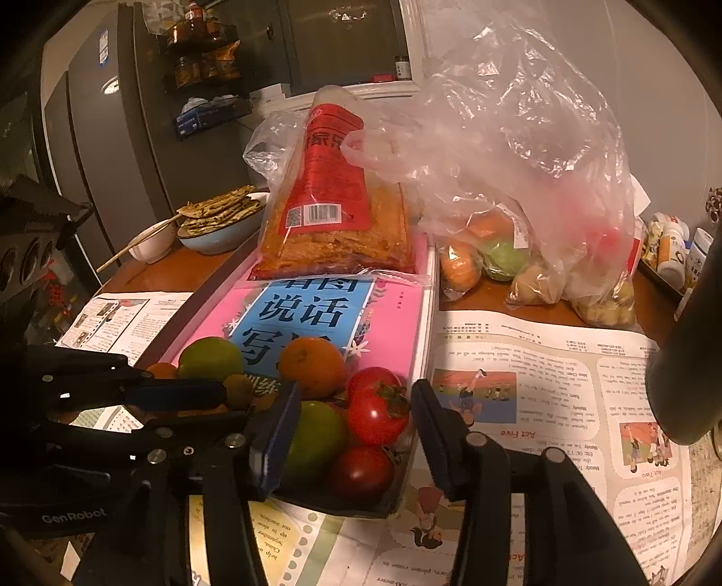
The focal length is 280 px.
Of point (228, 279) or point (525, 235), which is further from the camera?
point (228, 279)

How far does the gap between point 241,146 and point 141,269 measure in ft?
3.34

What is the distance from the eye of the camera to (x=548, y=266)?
0.660 ft

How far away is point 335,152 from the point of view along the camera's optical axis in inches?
10.13

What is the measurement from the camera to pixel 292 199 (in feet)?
0.88

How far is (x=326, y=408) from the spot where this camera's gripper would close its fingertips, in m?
0.02

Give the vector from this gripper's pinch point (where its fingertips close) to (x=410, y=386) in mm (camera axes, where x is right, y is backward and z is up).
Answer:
(33, -46, -10)

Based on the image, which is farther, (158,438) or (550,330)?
(550,330)

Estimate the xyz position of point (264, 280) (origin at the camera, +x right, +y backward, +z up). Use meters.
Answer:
(-0.104, -0.294, 0.039)

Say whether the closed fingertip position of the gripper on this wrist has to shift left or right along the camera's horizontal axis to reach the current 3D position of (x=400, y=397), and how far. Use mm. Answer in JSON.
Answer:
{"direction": "right", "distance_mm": 20}

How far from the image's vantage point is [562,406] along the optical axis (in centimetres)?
14.8

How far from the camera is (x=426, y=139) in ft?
0.67

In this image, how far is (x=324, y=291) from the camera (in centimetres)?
26.9

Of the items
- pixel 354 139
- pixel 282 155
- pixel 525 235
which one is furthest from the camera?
pixel 282 155

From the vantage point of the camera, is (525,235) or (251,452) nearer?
(251,452)

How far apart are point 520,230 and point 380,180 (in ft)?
0.50

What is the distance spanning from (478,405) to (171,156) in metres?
1.14

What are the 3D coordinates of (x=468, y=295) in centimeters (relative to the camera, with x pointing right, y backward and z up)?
(10.4, -24.8, 1.9)

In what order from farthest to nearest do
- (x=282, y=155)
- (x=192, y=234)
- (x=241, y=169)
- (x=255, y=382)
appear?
(x=241, y=169), (x=192, y=234), (x=282, y=155), (x=255, y=382)

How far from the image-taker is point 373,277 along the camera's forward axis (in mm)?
264

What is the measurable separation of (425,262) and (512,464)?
0.21 meters

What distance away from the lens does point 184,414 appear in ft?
0.43

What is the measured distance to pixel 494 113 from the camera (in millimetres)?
158

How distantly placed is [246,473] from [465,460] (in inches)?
2.53

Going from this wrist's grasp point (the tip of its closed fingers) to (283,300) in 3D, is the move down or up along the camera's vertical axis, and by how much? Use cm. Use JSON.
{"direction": "up", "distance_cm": 5.1}

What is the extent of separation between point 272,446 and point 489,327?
19.2 centimetres

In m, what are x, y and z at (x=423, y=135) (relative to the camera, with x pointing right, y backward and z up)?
(0.058, -0.207, 0.162)
